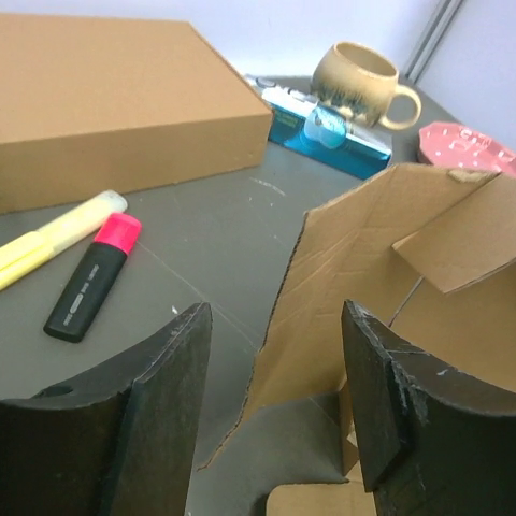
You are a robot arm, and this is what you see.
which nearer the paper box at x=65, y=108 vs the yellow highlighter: yellow highlighter
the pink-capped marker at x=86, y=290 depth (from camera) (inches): 11
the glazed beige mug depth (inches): 19
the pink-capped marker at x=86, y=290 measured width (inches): 1
